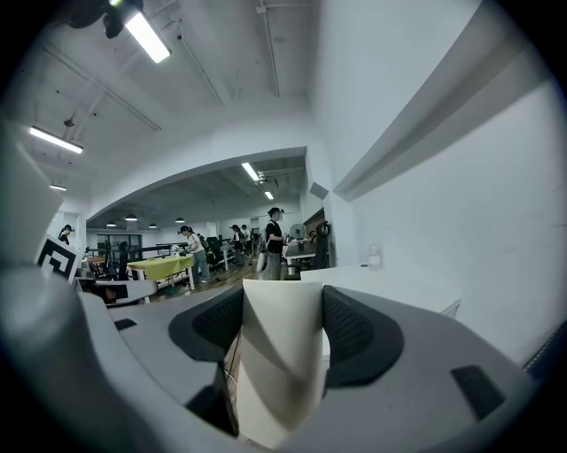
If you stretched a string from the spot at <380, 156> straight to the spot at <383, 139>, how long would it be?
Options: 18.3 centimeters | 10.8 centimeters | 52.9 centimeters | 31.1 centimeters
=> 18.3 centimeters
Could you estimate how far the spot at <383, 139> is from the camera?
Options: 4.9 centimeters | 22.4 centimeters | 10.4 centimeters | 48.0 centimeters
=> 48.0 centimeters
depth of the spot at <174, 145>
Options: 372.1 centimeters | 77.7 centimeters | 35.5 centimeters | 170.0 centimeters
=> 170.0 centimeters
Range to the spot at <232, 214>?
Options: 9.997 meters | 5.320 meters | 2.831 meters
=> 5.320 meters
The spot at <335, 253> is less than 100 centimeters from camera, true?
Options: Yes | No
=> No
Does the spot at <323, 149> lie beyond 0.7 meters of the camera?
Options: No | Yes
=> Yes
